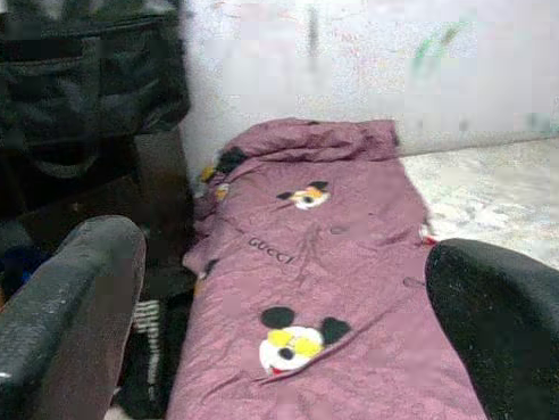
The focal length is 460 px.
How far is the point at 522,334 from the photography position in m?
0.071

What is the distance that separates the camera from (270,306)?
0.743 m

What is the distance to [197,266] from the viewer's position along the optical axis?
3.628ft

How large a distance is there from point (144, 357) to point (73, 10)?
2.847ft

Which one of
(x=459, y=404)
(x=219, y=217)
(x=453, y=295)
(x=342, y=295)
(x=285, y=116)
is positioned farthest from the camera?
(x=285, y=116)

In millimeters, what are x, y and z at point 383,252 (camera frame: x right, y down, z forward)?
(187, 76, 835)

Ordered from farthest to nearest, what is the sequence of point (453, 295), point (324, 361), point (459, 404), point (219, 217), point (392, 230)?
point (219, 217) > point (392, 230) > point (324, 361) > point (459, 404) > point (453, 295)

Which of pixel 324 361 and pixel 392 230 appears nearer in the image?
pixel 324 361

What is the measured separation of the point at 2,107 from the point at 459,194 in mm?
971

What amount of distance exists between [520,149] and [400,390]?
0.946 meters

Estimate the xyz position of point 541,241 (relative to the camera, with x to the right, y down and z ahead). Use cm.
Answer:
(47.3, 5.8, 84.4)

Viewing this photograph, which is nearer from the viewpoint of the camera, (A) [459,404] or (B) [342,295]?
(A) [459,404]

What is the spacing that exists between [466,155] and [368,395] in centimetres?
90.1

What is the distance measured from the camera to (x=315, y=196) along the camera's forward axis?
1.063 metres

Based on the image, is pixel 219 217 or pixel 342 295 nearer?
pixel 342 295

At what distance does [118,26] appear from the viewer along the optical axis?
33.28 inches

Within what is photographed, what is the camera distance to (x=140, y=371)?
103.5 cm

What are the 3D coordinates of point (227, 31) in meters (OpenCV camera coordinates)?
(-0.136, -0.468, 1.211)

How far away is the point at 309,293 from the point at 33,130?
61.0 cm

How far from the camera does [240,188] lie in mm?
1174

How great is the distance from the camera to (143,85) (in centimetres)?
88.6

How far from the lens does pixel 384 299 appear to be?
718mm

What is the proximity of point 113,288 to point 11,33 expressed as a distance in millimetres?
947
